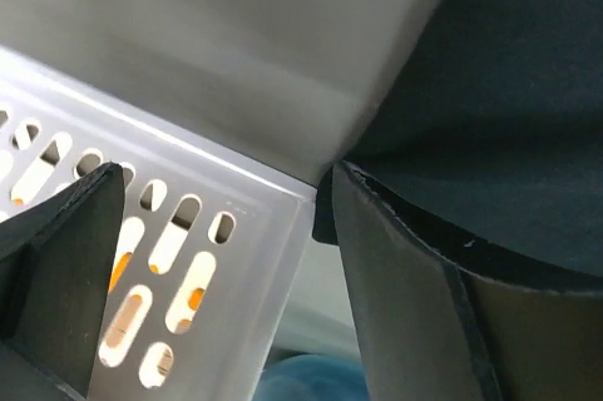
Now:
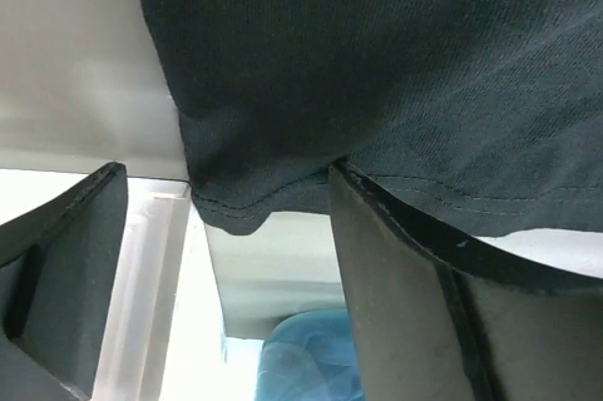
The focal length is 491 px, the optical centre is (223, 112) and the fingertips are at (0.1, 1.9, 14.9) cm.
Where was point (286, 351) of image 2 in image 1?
[291, 387]
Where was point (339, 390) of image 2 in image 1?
out of view
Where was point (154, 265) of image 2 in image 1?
[272, 257]
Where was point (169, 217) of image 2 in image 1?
[294, 218]
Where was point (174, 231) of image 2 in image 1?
[297, 232]
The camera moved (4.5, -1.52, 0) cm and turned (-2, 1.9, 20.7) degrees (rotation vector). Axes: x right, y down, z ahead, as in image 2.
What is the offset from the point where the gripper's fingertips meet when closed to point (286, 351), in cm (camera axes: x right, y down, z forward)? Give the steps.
Same point in image 1: (291, 387)
Lens distortion: small
With the camera's turn undone = (291, 387) rotated by (2, -1.9, -20.7) degrees = (361, 326)
Shift in x = 361 − 286 = 75 px
Pixels from centre = 361 − 223 = 138 px
Depth = (focal length × move right − pixels from centre × move ahead) / shift = (491 × 4.5 − 138 × 0) / 75 = (2209.5 − 0) / 75 = 2209.5 / 75 = 29.5 cm
Right of the camera = (x − centre x) × depth / focal length = (286 − 223) × 29.5 / 491 = 3.8 cm
Down from the camera = (y − centre y) × depth / focal length = (351 − 112) × 29.5 / 491 = 14.4 cm
From the fingertips = (right, down, depth) − fingertips = (3.8, 14.4, 29.5) − (0.1, 1.9, 14.9) = (3.7, 12.5, 14.6) cm
If I closed now, would that point be between the fingertips? no
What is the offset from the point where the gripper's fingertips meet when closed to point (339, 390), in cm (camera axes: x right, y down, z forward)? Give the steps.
Same point in image 1: out of view, so can't triangulate
Depth by eye ≈ 29.1 cm
Right of the camera ≈ 6.9 cm
Down from the camera ≈ 16.7 cm
From the fingertips = (right, down, depth) − fingertips = (6.9, 16.7, 29.1) − (0.1, 1.9, 14.9) = (6.8, 14.8, 14.2) cm
If I closed now, would that point be between the fingertips? no
